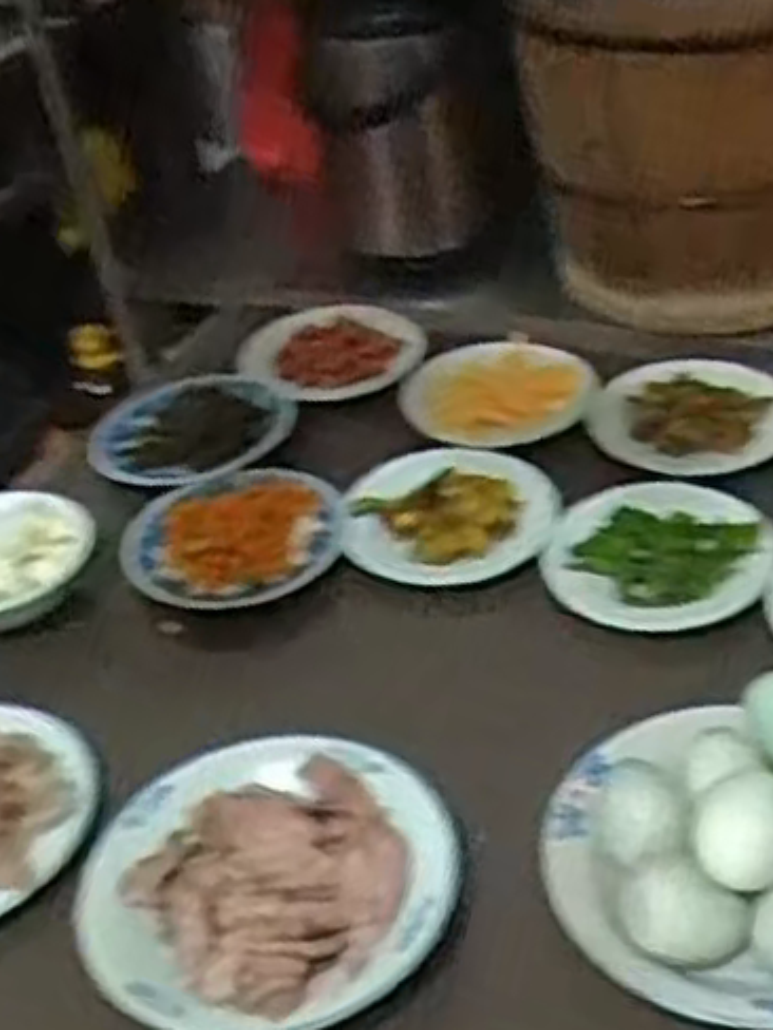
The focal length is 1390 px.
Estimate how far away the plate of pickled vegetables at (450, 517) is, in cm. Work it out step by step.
Endpoints: (347, 512), (562, 512)
Real span ≈ 12.8 cm
Span in pixels = 562 - 347 = 215 px
Distance from the camera = focal length * real span / span in pixels = 1390 * 12.8 / 215 = 82.8 cm
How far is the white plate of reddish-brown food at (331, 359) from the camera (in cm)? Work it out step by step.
Endpoints: (237, 353), (426, 353)
Real span ≈ 13.4 cm
Span in pixels = 426 - 237 = 189 px
Distance from the camera = focal length * real span / span in pixels = 1390 * 13.4 / 189 = 98.6 cm
